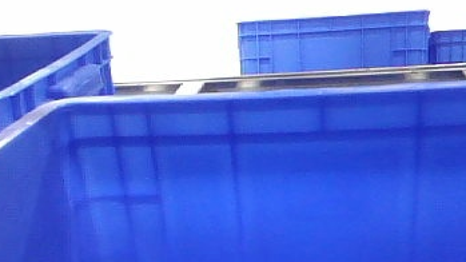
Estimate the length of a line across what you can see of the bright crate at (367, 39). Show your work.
True size ≈ 42.0 cm
Edge pixels: (239, 48), (427, 37)
Size in pixels = sqrt((427 - 239)^2 + (48 - 37)^2) = 188 px
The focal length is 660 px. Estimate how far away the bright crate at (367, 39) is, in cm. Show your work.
Distance from the camera = focal length * true size / size in pixels = 660 * 42.0 / 188 = 147.4 cm
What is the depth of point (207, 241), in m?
0.549
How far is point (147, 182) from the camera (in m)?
0.531
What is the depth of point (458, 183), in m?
0.497
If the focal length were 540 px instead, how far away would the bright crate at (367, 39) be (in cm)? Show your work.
Distance from the camera = focal length * true size / size in pixels = 540 * 42.0 / 188 = 120.6 cm
